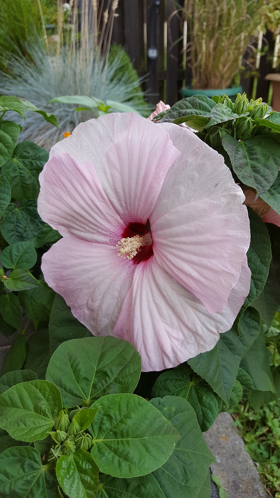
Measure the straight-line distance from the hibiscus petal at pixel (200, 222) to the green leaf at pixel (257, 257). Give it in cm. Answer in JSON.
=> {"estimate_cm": 10.5}
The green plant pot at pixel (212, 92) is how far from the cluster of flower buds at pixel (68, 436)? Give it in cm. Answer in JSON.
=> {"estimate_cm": 221.9}
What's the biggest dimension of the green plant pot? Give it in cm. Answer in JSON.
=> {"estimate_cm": 27.9}
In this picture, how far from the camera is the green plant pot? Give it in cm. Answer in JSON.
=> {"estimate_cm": 246.0}
